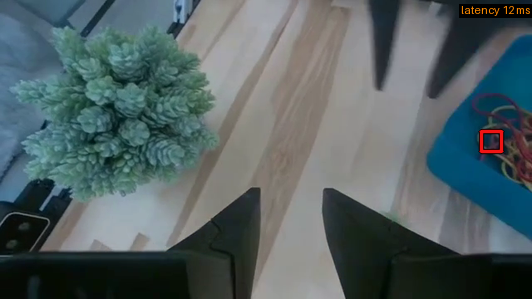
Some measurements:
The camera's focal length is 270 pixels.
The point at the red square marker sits 24.2 cm from the gripper's fingertips.
